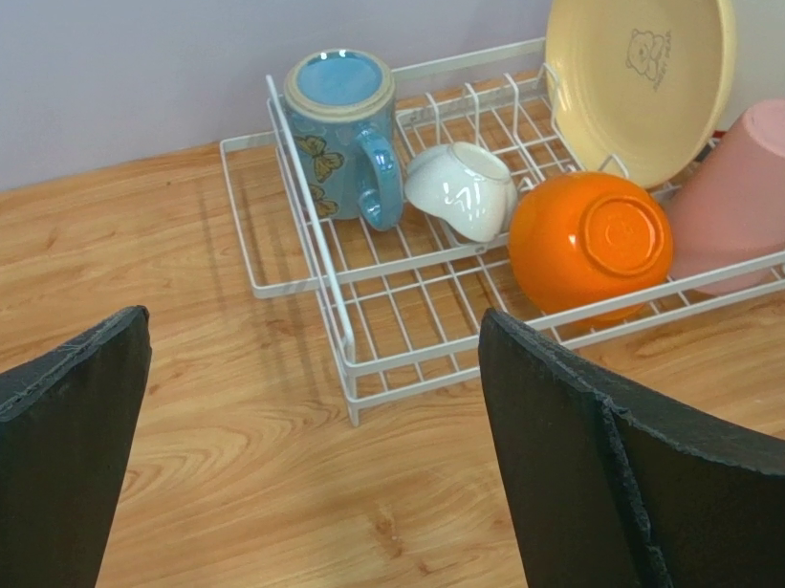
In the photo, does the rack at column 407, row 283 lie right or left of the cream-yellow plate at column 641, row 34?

left

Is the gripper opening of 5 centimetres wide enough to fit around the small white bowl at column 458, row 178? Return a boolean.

False

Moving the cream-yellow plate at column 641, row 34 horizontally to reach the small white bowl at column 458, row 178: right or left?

left

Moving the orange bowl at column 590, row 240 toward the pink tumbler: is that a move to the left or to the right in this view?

right

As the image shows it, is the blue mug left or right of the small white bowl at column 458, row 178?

left

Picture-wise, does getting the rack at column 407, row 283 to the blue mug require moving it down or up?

up

